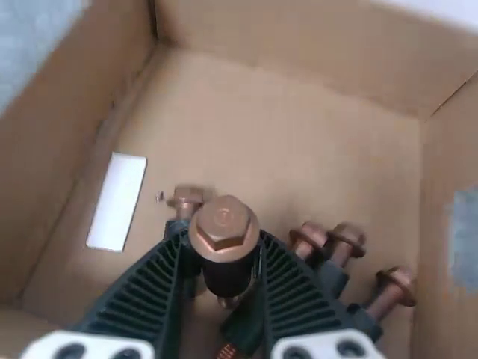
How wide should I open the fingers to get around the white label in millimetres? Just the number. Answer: 20
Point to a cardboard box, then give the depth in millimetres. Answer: (246, 120), 210 mm
